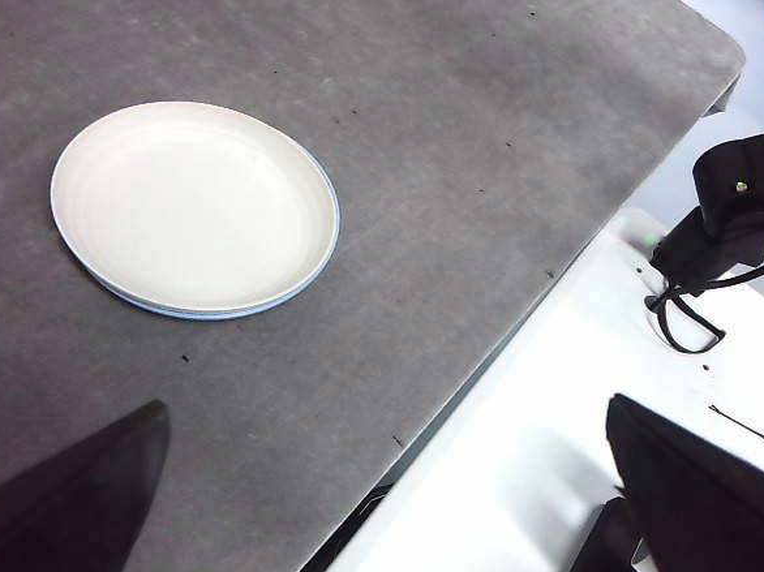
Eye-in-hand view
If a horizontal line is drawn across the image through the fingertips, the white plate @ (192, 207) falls above it.
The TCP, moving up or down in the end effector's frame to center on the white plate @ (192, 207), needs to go 4.8 cm down.
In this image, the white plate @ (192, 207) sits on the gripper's left.
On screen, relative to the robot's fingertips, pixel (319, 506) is lower.
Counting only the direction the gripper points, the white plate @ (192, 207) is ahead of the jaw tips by 36.2 cm.
